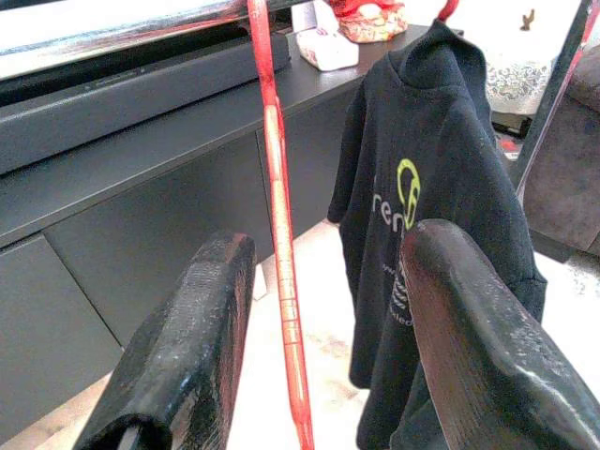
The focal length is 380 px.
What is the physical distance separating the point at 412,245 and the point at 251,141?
0.632 metres

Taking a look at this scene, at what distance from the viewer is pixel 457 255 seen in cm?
7.9

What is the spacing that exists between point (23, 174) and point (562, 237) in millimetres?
1240

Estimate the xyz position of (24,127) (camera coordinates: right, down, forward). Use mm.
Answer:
(-440, -150, 588)

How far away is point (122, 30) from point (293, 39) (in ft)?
3.240

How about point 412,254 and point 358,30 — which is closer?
point 412,254

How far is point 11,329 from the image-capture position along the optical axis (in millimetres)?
541

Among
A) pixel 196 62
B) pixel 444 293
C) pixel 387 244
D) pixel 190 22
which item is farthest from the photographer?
pixel 196 62

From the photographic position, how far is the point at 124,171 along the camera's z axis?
1.926 ft

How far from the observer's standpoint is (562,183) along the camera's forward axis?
97.0 cm

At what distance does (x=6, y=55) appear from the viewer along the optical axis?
5.00 inches

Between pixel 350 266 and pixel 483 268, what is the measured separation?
534mm

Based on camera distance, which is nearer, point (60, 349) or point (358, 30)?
point (60, 349)

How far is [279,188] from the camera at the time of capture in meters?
0.178

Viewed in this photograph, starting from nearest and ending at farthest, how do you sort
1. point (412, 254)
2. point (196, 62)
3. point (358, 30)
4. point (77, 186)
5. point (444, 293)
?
point (444, 293)
point (412, 254)
point (77, 186)
point (196, 62)
point (358, 30)

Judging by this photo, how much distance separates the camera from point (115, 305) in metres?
0.647

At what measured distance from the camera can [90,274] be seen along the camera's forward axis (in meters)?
0.590

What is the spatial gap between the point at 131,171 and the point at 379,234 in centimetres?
39.2

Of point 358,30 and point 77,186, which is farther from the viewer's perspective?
point 358,30

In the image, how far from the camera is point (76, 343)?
629 mm

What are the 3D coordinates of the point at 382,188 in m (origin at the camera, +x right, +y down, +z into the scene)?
(0.088, -0.040, 0.432)

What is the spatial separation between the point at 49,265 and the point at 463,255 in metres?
0.614

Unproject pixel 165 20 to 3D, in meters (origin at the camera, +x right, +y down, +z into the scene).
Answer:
(-0.055, -0.080, 0.148)
